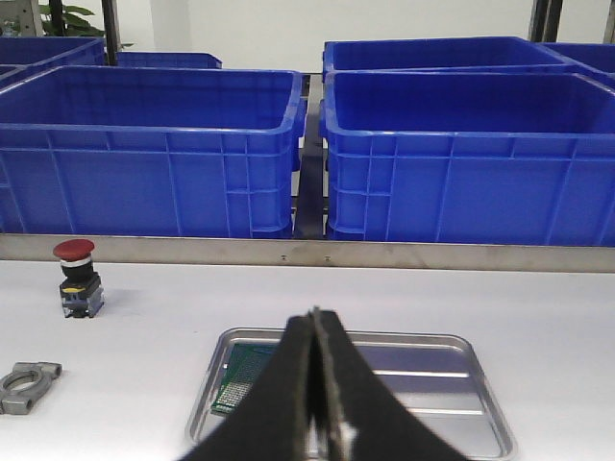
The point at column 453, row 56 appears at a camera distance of 89 cm.
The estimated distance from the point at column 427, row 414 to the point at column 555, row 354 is 15 cm.
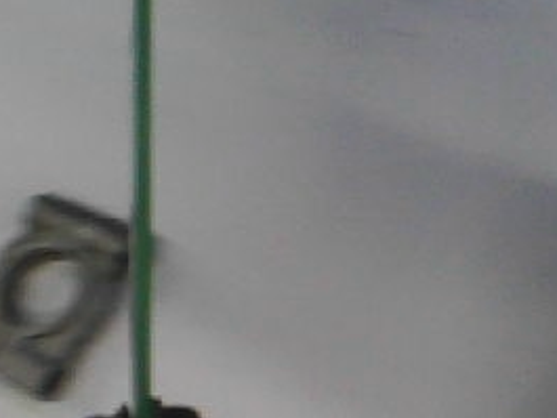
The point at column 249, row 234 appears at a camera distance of 27 cm.
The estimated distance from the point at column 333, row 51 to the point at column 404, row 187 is 4 cm.
